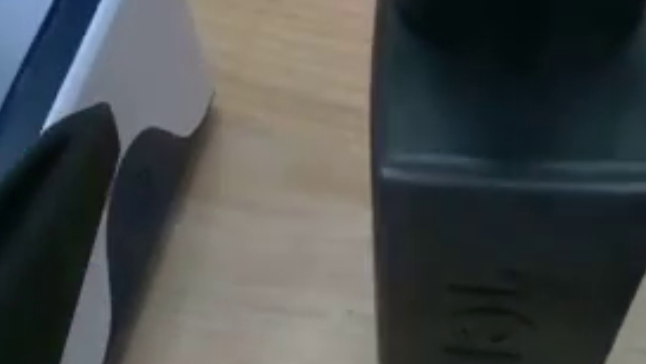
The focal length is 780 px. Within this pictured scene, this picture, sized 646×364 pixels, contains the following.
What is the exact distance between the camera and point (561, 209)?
88 millimetres

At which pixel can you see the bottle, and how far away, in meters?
(526, 228), 0.091 meters

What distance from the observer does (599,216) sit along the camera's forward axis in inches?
3.47

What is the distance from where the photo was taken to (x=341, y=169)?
22.8cm

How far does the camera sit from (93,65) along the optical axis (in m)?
0.160

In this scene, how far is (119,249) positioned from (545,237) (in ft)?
0.370

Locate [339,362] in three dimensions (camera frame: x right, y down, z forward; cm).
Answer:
(0.4, 4.4, 18.9)

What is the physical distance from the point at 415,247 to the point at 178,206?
0.449 ft

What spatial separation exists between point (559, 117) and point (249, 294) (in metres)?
0.129

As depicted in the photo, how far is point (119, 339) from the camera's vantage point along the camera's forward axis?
0.198 metres

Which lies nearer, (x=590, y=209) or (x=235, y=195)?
(x=590, y=209)

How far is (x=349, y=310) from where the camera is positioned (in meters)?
0.198

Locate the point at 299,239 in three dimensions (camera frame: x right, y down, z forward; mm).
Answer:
(-6, 16, 213)

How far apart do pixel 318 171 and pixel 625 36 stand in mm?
144

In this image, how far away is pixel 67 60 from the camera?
160 mm

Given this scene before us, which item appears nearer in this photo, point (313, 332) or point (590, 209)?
point (590, 209)

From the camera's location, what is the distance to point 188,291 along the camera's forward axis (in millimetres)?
206

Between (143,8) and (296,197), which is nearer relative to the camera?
(143,8)
